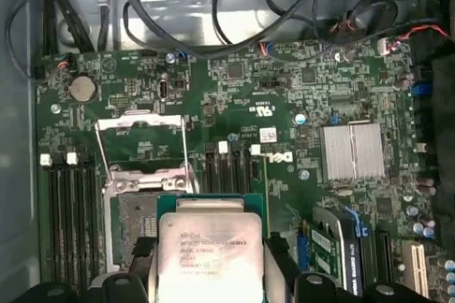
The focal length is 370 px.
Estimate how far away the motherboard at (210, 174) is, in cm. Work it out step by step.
Real size ≈ 30.6 cm
Opposite edges: (39, 174), (426, 174)
Size in pixels = 426 − 39 = 387 px
Depth = focal length × real size / size in pixels = 370 × 30.6 / 387 = 29.3 cm
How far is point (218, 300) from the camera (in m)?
0.150
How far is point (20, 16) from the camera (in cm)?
28.3
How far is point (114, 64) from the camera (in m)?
0.302
